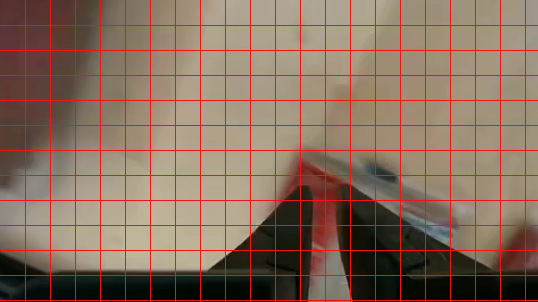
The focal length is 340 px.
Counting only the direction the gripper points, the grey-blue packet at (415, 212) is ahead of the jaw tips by 3.4 inches.
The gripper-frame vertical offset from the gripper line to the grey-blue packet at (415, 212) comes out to 2.2 inches down.
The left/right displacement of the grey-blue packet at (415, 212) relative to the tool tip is 2.6 inches to the right.
